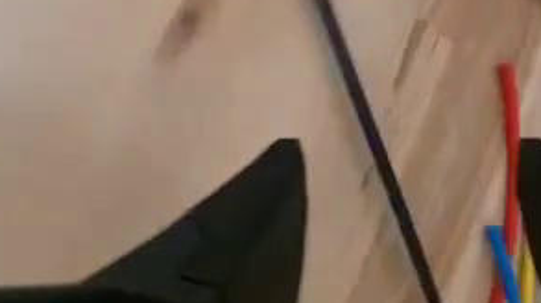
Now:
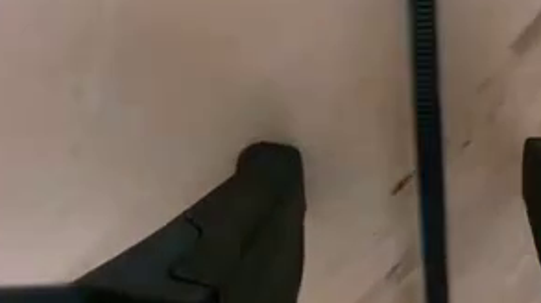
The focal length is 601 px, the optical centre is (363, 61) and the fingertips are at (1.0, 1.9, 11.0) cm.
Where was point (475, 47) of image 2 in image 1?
[378, 92]
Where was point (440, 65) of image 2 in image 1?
[368, 102]
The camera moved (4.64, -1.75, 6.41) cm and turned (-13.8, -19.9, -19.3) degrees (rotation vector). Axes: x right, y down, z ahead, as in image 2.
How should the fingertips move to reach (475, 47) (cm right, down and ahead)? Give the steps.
Same point in image 1: (378, 92)
Lens distortion: small
Corrected for the turn = (378, 92) rotated by (13.8, 19.9, 19.3) degrees = (610, -15)
Parallax in x = 610 - 475 = 135 px
Pixels from centre = 610 - 363 = 247 px
Depth = (focal length * move right - pixels from centre * move ahead) / parallax = (601 * 4.64 - 247 * 6.41) / 135 = (2788.64 - 1583.27) / 135 = 1205.37 / 135 = 8.9 cm
Right of the camera = (x - centre x) * depth / focal length = (475 - 363) * 8.9 / 601 = 1.7 cm
Down from the camera = (y - centre y) * depth / focal length = (47 - 61) * 8.9 / 601 = -0.2 cm
Offset = (right, down, depth) - fingertips = (1.7, -0.2, 8.9) - (1.0, 1.9, 11.0) = (0.7, -2.1, -2.1) cm
Between the fingers? no
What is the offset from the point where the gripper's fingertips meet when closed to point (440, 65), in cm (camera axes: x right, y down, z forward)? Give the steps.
Same point in image 1: (368, 102)
Lens distortion: small
Corrected for the turn = (368, 102) rotated by (13.8, 19.9, 19.3) degrees = (595, -8)
Parallax in x = 595 - 440 = 155 px
Pixels from centre = 595 - 363 = 232 px
Depth = (focal length * move right - pixels from centre * move ahead) / parallax = (601 * 4.64 - 232 * 6.41) / 155 = (2788.64 - 1487.12) / 155 = 1301.52 / 155 = 8.4 cm
Right of the camera = (x - centre x) * depth / focal length = (440 - 363) * 8.4 / 601 = 1.1 cm
Down from the camera = (y - centre y) * depth / focal length = (65 - 61) * 8.4 / 601 = 0.1 cm
Offset = (right, down, depth) - fingertips = (1.1, 0.1, 8.4) - (1.0, 1.9, 11.0) = (0.1, -1.8, -2.6) cm
Between the fingers? no
